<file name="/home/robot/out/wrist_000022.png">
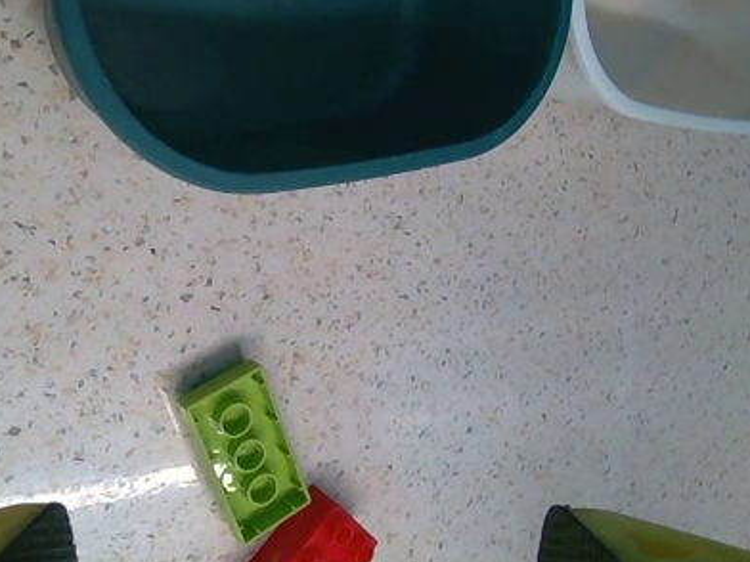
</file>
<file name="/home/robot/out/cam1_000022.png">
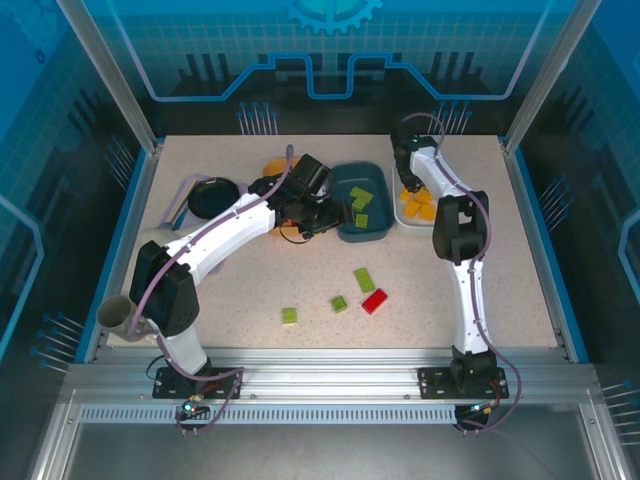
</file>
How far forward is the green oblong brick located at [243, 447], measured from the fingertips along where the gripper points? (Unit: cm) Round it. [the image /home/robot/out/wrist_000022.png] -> about 15 centimeters
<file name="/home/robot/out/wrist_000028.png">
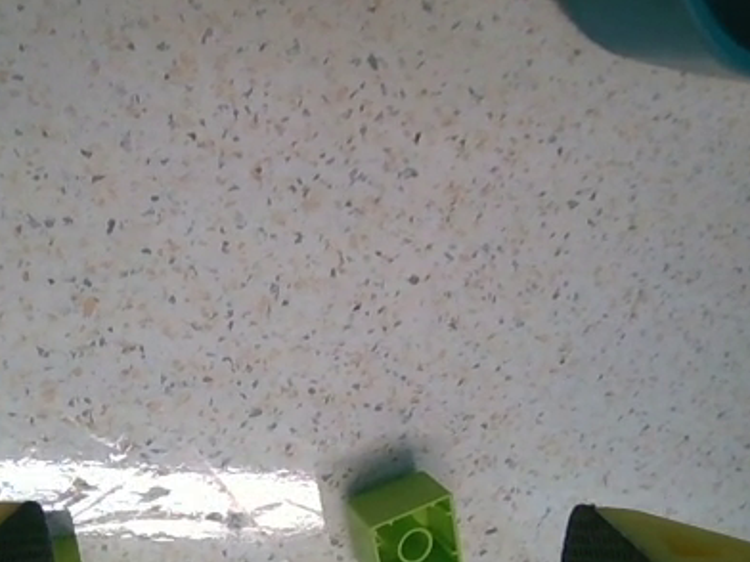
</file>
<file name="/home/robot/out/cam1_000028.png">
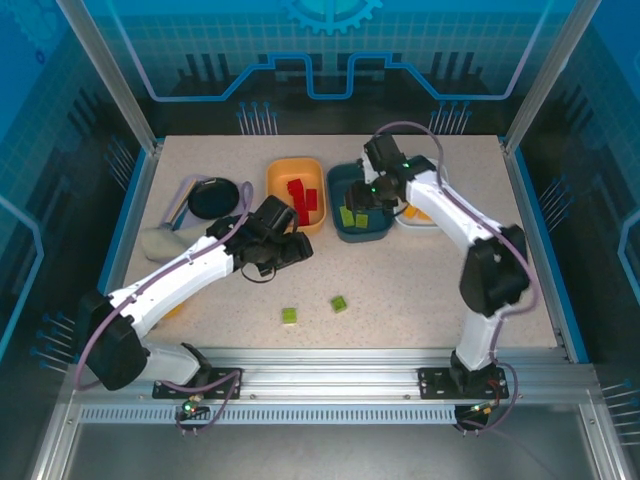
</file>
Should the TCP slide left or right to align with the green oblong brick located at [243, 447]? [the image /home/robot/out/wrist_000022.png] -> left
